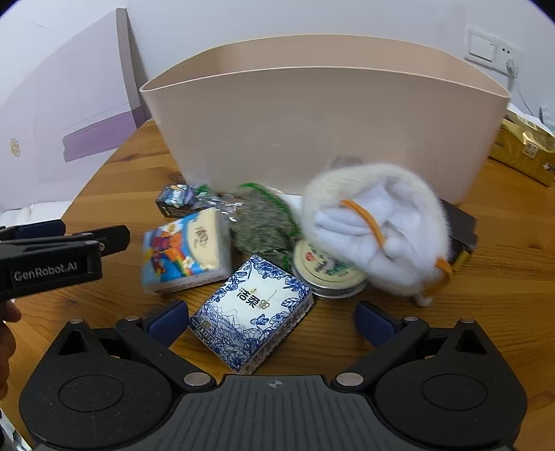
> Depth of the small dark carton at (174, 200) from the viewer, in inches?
8.4
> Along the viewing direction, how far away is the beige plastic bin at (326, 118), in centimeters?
14.4
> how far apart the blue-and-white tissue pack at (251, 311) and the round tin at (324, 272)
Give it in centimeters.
5.3
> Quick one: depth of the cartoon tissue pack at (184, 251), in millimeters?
164
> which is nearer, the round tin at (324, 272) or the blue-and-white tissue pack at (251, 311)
blue-and-white tissue pack
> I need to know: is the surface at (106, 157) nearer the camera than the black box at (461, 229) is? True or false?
False.
